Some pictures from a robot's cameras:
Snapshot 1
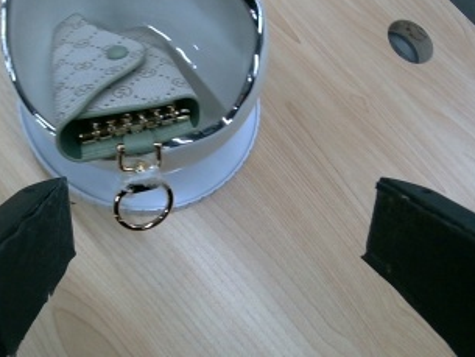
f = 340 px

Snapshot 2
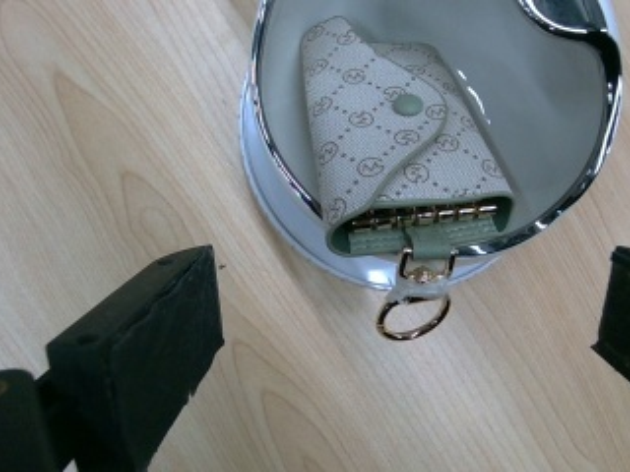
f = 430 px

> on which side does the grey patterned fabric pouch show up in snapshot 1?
left
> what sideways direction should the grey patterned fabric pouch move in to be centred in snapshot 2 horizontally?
left
